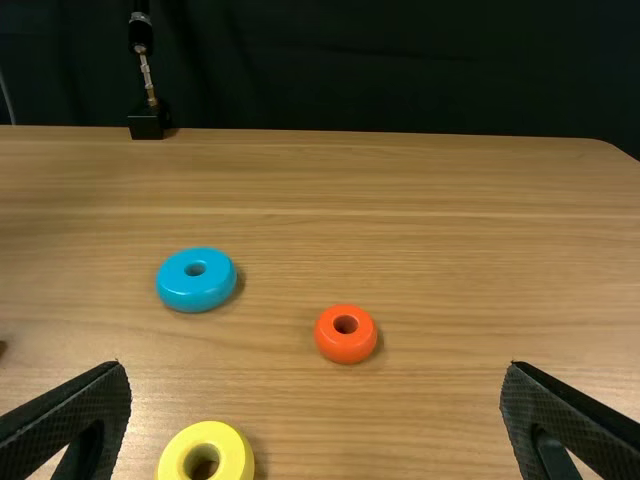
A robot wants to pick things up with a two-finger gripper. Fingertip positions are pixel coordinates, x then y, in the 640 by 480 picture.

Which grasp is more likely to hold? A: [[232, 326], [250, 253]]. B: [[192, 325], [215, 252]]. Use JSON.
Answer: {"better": "B", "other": "slips"}

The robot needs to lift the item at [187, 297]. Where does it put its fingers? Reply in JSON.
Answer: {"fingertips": [[144, 297], [249, 274]]}

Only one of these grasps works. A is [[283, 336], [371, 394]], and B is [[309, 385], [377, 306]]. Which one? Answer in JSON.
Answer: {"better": "B", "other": "slips"}

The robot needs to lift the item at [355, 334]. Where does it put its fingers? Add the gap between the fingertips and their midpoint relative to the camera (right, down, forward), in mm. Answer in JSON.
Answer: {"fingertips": [[299, 334], [390, 347]], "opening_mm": 64, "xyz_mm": [22, 70, 275]}

